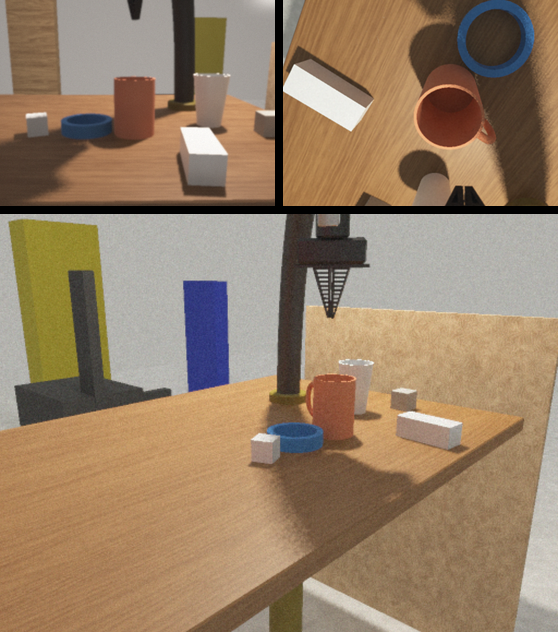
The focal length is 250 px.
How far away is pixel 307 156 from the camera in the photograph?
43.3 cm

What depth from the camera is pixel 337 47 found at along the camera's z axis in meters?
0.362

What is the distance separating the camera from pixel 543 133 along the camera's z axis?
0.366 m

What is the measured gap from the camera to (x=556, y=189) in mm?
397

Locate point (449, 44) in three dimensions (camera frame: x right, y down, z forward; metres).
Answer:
(0.041, -0.081, 0.339)

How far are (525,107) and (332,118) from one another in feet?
0.910

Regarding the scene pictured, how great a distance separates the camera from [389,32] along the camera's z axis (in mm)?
345

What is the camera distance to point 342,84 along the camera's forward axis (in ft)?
1.194

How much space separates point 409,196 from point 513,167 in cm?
18.6

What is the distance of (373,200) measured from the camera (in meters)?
0.441

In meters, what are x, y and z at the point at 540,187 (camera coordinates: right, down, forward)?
(0.201, 0.142, 0.400)

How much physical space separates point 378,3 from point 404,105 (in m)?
0.146

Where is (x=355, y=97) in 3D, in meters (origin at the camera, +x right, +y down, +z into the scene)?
(-0.088, -0.008, 0.356)

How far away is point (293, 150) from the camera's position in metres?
0.433

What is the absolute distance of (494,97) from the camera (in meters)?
0.357
